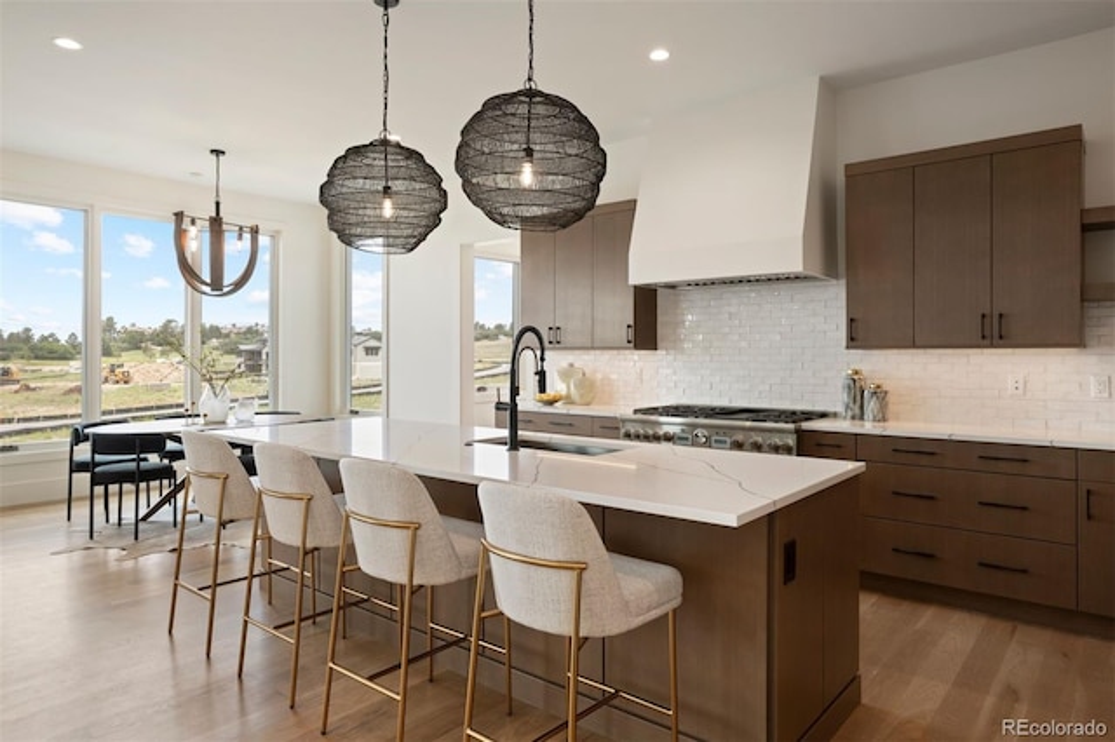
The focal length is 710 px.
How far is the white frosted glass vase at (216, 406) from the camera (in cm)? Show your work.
Edge pixels: (206, 383), (206, 424)
Real span ≈ 30.7 cm
Span in the image = 424 − 383 = 41 px
Depth = focal length × real span ÷ span in the image = 710 × 30.7 ÷ 41 = 531.6 cm
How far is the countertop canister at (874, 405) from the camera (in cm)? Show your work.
Edge pixels: (875, 383), (874, 422)
Real span ≈ 23.6 cm
Span in the image = √((875 − 874)² + (422 − 383)²) = 39 px
Depth = focal length × real span ÷ span in the image = 710 × 23.6 ÷ 39 = 429.6 cm
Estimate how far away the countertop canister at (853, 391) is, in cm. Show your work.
Edge pixels: (854, 368), (852, 420)
Real span ≈ 31.8 cm
Span in the image = √((854 − 852)² + (420 − 368)²) = 52 px
Depth = focal length × real span ÷ span in the image = 710 × 31.8 ÷ 52 = 434.2 cm
